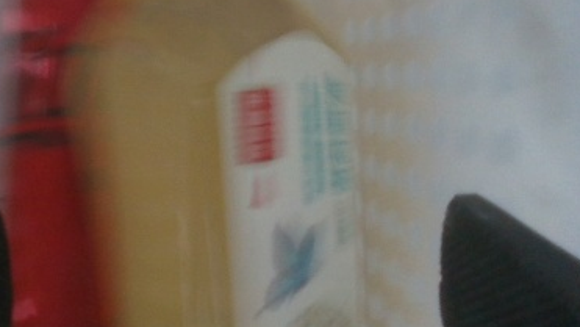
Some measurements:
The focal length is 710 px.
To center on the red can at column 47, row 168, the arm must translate left.
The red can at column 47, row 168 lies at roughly 224 millimeters from the camera.
